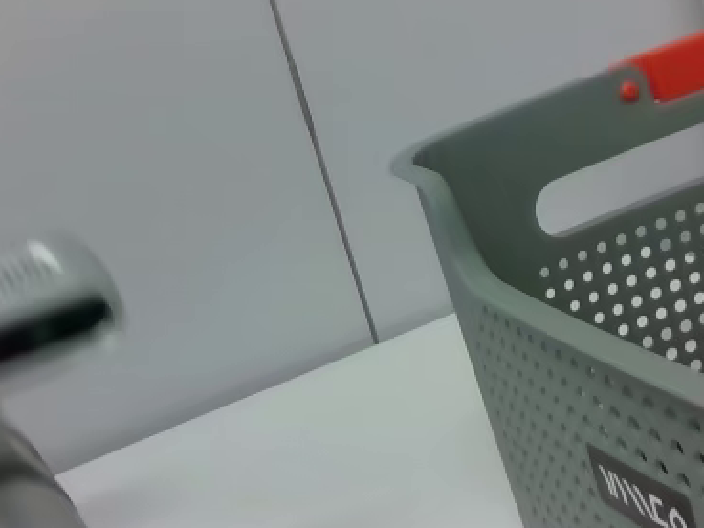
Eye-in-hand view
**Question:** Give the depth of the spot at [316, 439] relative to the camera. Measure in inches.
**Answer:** 28.8 inches

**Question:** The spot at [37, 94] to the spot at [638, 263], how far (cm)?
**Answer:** 42.1 centimetres

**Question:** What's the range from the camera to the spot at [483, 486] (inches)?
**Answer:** 24.2 inches

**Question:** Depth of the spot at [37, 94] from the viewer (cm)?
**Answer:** 76.5 centimetres

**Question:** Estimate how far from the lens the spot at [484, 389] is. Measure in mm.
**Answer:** 477 millimetres

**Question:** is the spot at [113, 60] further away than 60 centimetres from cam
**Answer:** Yes

